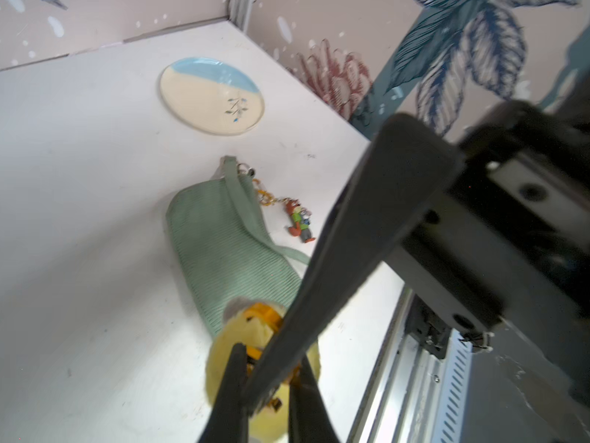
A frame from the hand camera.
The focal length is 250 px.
<question>What's the distance from my viewpoint to pixel (499, 381)?</question>
<answer>About 0.448m</answer>
<question>Relative to the camera, is pixel (204, 239) farther off than pixel (166, 330)? Yes or no?</question>
<answer>Yes</answer>
<question>How distant is pixel (135, 330) from pixel (499, 381)?</question>
<answer>About 0.562m</answer>
<question>How far is pixel (166, 330) away from pixel (34, 315)?</question>
<answer>About 0.133m</answer>
